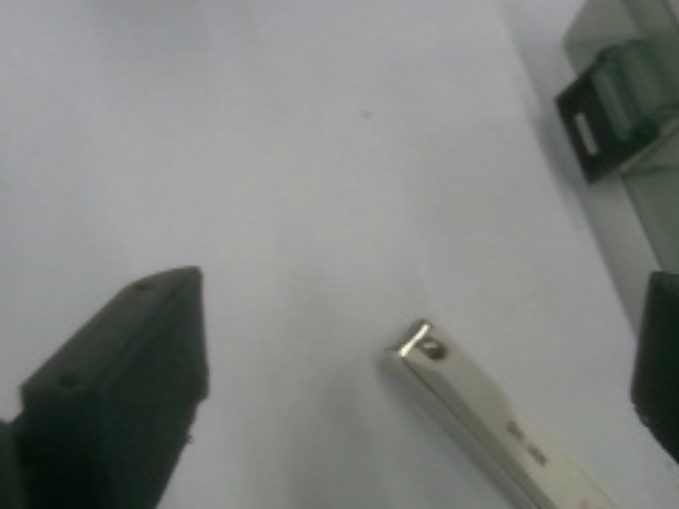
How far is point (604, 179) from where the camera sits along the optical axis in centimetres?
17.1

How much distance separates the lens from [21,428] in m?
0.064

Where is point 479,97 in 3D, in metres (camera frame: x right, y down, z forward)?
(0.040, -0.045, 0.176)

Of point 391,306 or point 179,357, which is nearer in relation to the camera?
point 179,357

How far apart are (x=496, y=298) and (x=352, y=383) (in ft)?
0.141

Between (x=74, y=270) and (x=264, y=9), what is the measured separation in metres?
0.089

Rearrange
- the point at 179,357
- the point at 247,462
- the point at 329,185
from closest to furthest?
the point at 179,357 < the point at 247,462 < the point at 329,185

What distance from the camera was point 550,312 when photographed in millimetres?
155

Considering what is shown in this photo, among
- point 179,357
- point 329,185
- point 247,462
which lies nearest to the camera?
point 179,357

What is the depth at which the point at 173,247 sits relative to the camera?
14.8cm

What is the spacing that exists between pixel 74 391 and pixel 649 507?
135 mm

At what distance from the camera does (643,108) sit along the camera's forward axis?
0.144m

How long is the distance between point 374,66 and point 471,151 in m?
0.037

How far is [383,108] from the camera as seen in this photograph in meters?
0.170

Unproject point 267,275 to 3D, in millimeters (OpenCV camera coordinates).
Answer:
(-17, 5, 149)

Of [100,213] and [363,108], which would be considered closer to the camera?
[100,213]

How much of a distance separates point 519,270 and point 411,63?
0.067m

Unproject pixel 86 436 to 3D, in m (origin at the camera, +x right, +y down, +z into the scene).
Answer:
(-0.026, 0.019, 0.064)

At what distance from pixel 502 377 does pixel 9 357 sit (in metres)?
0.112

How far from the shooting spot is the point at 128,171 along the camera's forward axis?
0.154m

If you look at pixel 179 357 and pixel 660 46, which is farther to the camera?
pixel 660 46

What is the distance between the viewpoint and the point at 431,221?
0.524 ft

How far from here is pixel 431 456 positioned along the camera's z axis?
0.139 metres
